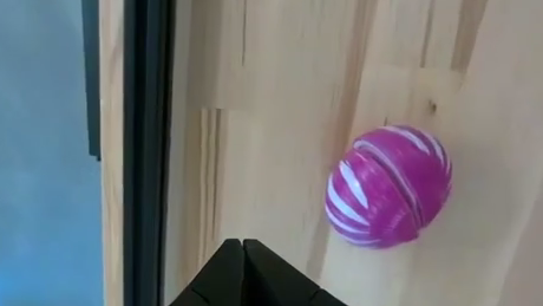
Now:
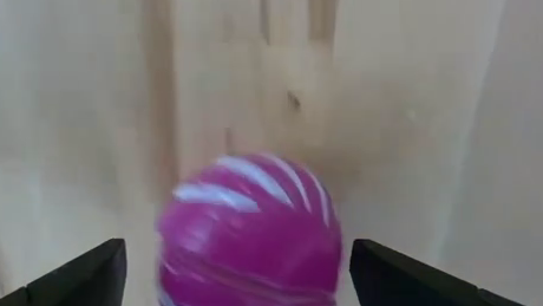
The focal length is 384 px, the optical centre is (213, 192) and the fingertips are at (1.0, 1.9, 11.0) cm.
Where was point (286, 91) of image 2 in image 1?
[428, 99]
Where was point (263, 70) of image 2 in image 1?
[416, 85]
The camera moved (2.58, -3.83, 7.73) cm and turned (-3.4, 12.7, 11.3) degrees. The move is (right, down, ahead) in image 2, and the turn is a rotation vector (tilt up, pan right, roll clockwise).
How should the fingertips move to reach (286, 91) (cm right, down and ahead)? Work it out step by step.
Same point in image 1: (428, 99)
Lens distortion: small
Corrected for the turn = (428, 99) rotated by (3.4, -12.7, -11.3) degrees = (308, 54)
Parallax in y = 54 - 91 = -37 px
Pixels from centre = 54 - 192 = -138 px
Depth = (focal length * move down - pixels from centre * move ahead) / parallax = (384 * (-3.83) - (-138) * 7.73) / (-37) = (-1470.72 - (-1066.74)) / (-37) = -403.98 / (-37) = 10.9 cm
Right of the camera = (x - centre x) * depth / focal length = (286 - 213) * 10.9 / 384 = 2.1 cm
Down from the camera = (y - centre y) * depth / focal length = (91 - 192) * 10.9 / 384 = -2.9 cm
Offset = (right, down, depth) - fingertips = (2.1, -2.9, 10.9) - (1.0, 1.9, 11.0) = (1.1, -4.8, -0.1) cm
Between the fingers? no
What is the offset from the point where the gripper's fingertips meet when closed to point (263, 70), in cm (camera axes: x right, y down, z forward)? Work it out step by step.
Same point in image 1: (416, 85)
Lens distortion: small
Corrected for the turn = (416, 85) rotated by (3.4, -12.7, -11.3) degrees = (296, 42)
Parallax in x = 296 - 263 = 33 px
Pixels from centre = 296 - 213 = 83 px
Depth = (focal length * move right - pixels from centre * move ahead) / parallax = (384 * 2.58 - 83 * 7.73) / 33 = (990.72 - 641.59) / 33 = 349.13 / 33 = 10.6 cm
Right of the camera = (x - centre x) * depth / focal length = (263 - 213) * 10.6 / 384 = 1.4 cm
Down from the camera = (y - centre y) * depth / focal length = (70 - 192) * 10.6 / 384 = -3.4 cm
Offset = (right, down, depth) - fingertips = (1.4, -3.4, 10.6) - (1.0, 1.9, 11.0) = (0.4, -5.3, -0.4) cm
Between the fingers? no
